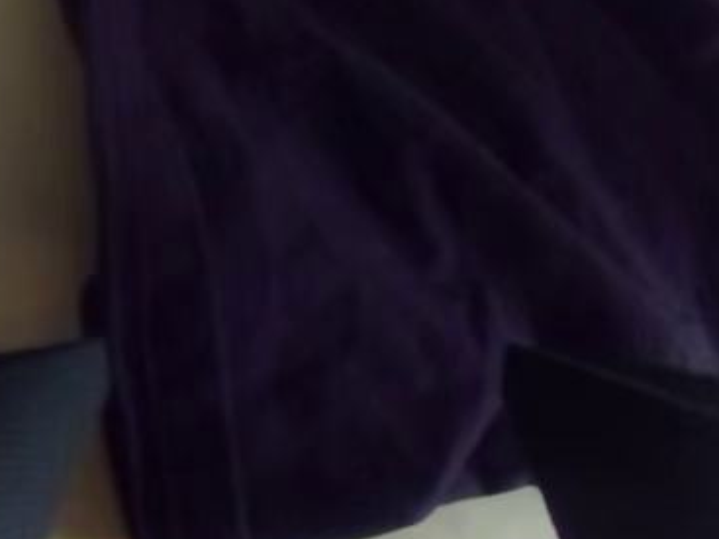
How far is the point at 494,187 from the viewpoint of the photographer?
20.0 centimetres

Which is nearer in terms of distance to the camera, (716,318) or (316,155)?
(316,155)

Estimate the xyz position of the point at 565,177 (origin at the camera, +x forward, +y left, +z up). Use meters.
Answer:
(0.221, -0.070, 0.030)

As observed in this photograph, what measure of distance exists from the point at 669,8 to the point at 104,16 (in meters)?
0.262

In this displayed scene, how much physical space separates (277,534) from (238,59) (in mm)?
124

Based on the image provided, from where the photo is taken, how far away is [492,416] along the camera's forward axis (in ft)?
0.606

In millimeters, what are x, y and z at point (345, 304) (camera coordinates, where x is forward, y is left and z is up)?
(172, 3, -9)

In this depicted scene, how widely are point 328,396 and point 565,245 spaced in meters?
0.091

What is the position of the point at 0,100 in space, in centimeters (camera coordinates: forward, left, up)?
(15.0, 9.1, 4.1)

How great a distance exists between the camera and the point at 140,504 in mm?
134

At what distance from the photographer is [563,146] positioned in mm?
227

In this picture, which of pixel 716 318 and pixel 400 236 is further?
pixel 716 318

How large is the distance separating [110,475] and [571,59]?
22.7cm

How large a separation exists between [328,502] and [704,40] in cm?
28.3

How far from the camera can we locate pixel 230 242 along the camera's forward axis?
0.160 metres

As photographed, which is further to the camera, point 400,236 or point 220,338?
point 400,236

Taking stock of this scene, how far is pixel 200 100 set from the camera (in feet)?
0.555

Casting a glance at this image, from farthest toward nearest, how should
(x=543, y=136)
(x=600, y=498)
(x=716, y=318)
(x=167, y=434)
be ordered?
1. (x=716, y=318)
2. (x=543, y=136)
3. (x=167, y=434)
4. (x=600, y=498)

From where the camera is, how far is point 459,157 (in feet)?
0.650

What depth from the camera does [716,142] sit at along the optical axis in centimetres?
29.7

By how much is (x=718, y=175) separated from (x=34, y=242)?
0.951ft

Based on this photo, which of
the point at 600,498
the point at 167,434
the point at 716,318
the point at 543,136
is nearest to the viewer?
the point at 600,498

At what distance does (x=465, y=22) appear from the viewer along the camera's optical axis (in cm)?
22.3
